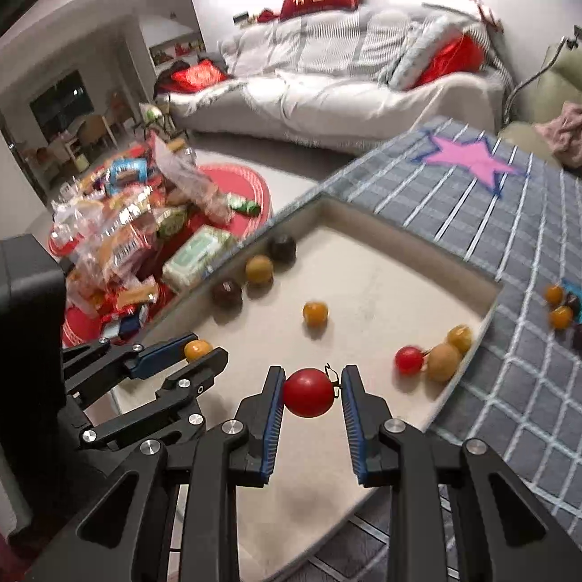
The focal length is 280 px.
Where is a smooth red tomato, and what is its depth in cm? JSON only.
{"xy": [308, 392], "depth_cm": 10.7}
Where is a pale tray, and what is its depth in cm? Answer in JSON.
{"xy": [363, 286], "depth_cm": 24.2}
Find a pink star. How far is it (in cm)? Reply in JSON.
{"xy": [471, 157], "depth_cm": 36.3}
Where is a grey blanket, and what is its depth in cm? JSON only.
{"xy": [542, 385], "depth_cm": 16.6}
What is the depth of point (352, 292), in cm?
24.0
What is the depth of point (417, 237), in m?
0.230
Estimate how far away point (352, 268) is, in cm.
25.5
